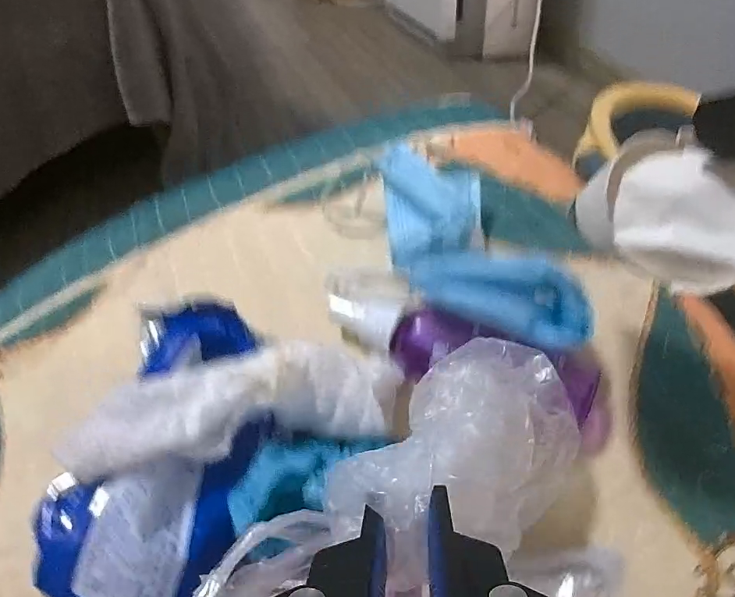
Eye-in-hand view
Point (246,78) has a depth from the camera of 38 inches.
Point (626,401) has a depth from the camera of 8 inches.
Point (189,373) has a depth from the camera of 7 inches.
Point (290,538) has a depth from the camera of 5 inches.
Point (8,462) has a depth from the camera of 8 inches.
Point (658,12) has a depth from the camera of 26 inches.
